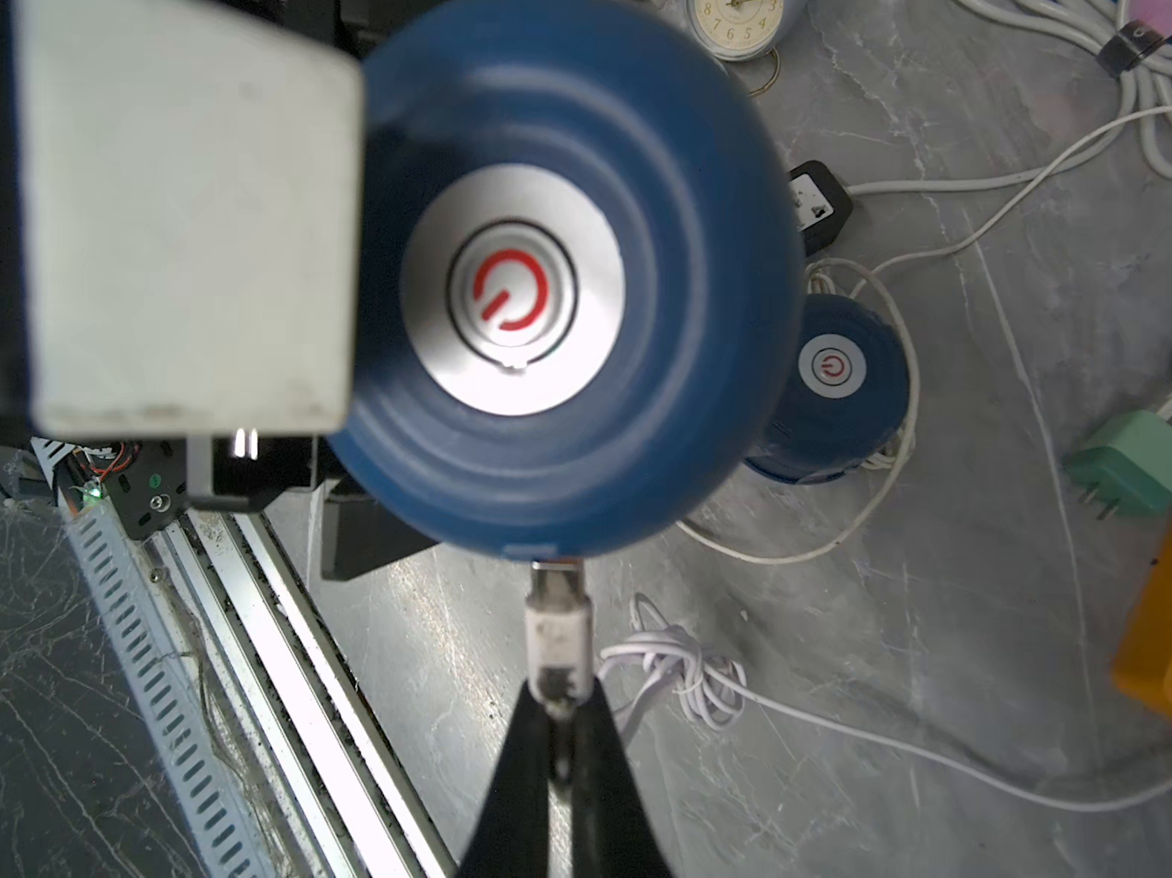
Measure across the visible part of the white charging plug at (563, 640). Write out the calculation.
Real span ~ 1.1 cm
Edge pixels: (525, 642), (592, 639)
Apparent span = sqrt((592 - 525)**2 + (642 - 639)**2) = 67 px
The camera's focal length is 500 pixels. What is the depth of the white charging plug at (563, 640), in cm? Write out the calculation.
Depth = focal length * real span / apparent span = 500 * 1.1 / 67 = 8.2 cm
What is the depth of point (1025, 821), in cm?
27.4
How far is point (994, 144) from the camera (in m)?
0.365
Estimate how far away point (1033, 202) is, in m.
0.351
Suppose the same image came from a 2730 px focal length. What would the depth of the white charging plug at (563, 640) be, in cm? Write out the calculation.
Depth = focal length * real span / apparent span = 2730 * 1.1 / 67 = 44.8 cm
